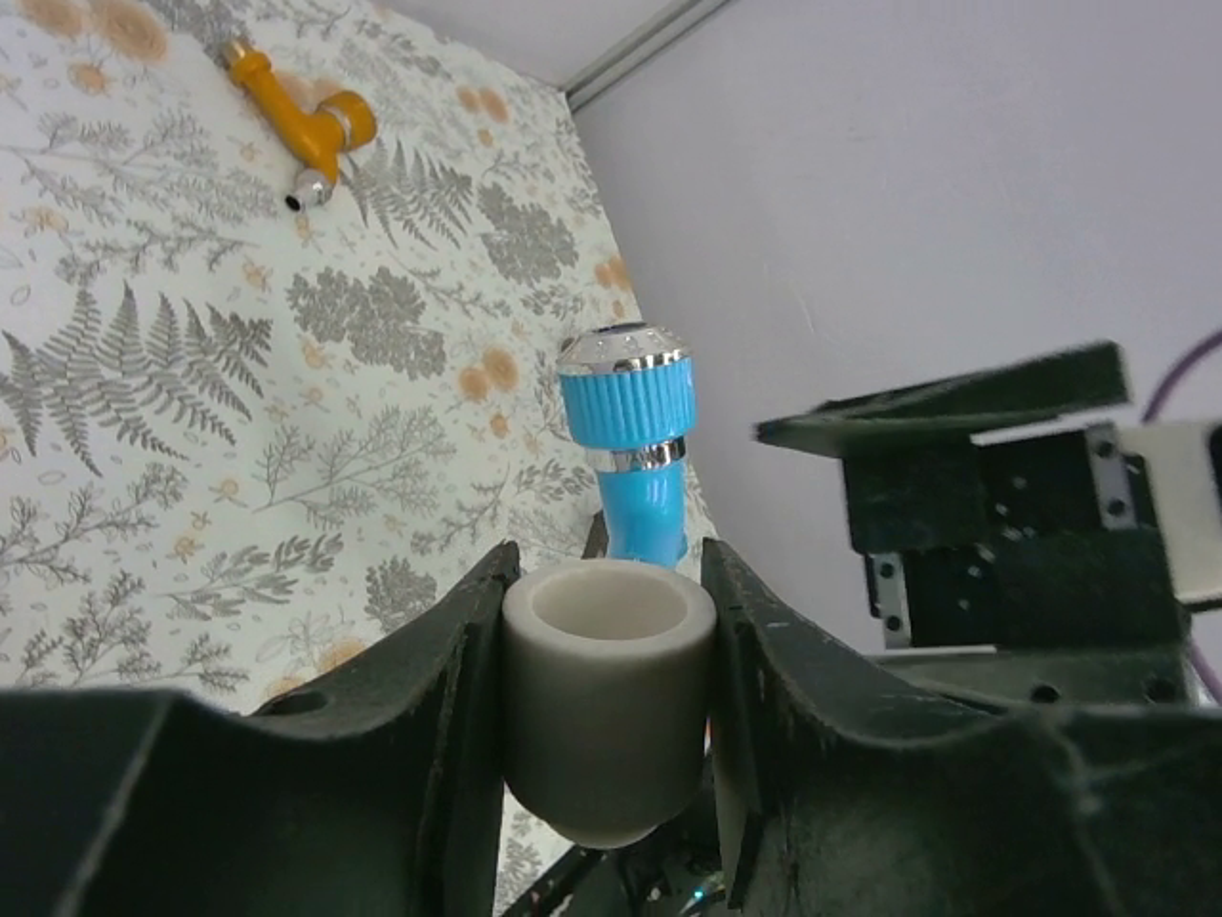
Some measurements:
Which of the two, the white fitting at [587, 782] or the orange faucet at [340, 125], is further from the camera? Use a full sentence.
In this photo, of the white fitting at [587, 782] and the orange faucet at [340, 125], the more distant one is the orange faucet.
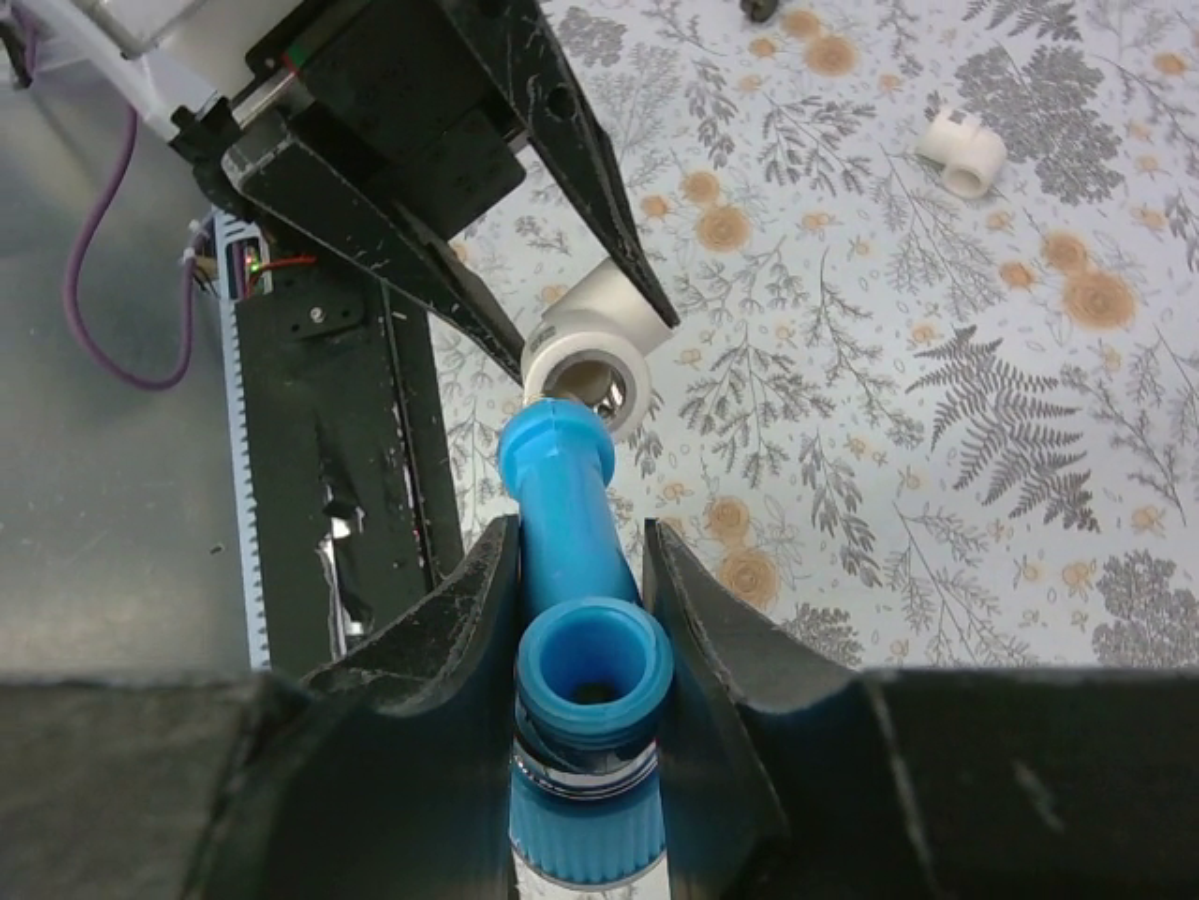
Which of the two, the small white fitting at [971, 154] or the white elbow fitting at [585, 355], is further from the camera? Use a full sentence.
In this photo, of the small white fitting at [971, 154] and the white elbow fitting at [585, 355], the more distant one is the small white fitting.
